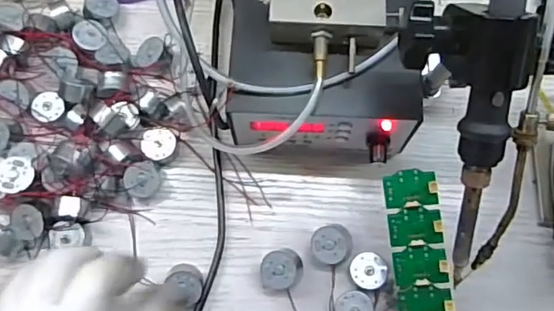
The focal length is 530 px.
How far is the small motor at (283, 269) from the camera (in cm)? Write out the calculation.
Opposite edges: (260, 267), (302, 267)
Physical span ≈ 2.7 cm
Span in pixels = 302 - 260 = 42 px
Distance from the camera = focal length × physical span / span in pixels = 530 × 2.7 / 42 = 34.1 cm
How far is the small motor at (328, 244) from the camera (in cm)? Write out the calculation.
Opposite edges: (310, 243), (352, 243)
Physical span ≈ 2.7 cm
Span in pixels = 352 - 310 = 42 px
Distance from the camera = focal length × physical span / span in pixels = 530 × 2.7 / 42 = 34.1 cm
